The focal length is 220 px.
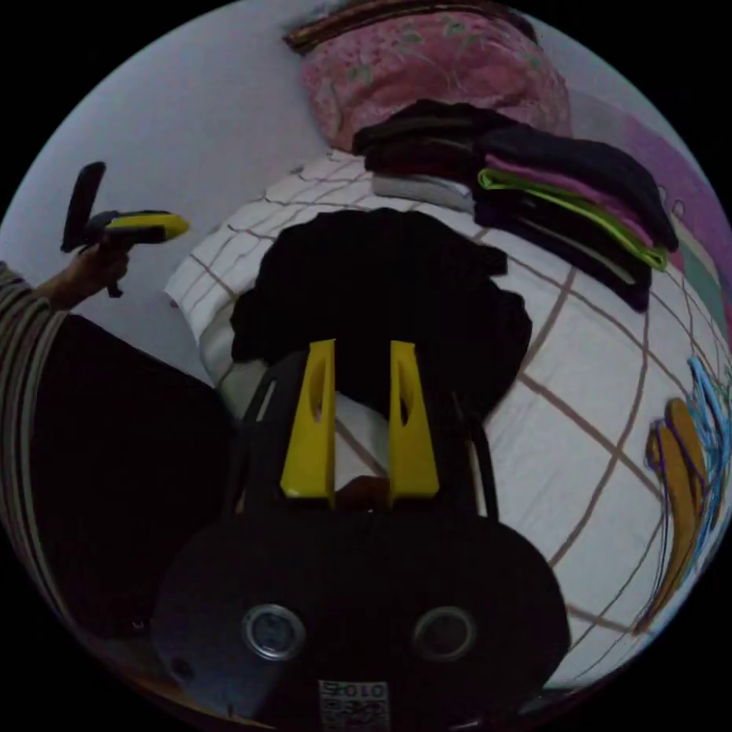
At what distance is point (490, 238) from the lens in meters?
0.461

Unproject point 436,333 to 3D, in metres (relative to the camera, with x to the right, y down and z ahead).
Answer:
(0.117, -0.054, 0.359)

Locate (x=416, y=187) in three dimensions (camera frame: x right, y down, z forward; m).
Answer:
(0.160, -0.563, 0.567)

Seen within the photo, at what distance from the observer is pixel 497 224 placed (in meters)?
0.457

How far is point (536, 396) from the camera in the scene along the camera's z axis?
11.44 inches

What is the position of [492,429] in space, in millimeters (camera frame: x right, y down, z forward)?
(187, 93, 291)

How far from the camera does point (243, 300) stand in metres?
0.537

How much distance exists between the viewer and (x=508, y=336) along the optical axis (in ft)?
1.073

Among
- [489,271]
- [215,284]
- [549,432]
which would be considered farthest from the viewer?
[215,284]

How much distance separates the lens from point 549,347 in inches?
12.42

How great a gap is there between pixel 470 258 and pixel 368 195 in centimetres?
56.6

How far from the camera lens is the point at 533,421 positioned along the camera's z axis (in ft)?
0.911

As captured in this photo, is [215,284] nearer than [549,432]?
No

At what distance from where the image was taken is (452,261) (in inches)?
16.32

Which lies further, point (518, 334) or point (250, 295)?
point (250, 295)

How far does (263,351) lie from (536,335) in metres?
0.553

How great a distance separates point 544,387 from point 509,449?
0.391 feet

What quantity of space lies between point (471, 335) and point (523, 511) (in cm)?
28.4

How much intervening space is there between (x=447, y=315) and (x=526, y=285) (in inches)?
8.27

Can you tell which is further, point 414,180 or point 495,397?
point 414,180

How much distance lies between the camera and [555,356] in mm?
306

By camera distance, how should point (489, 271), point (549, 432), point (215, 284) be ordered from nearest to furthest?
1. point (549, 432)
2. point (489, 271)
3. point (215, 284)

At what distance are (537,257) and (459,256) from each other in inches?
8.59
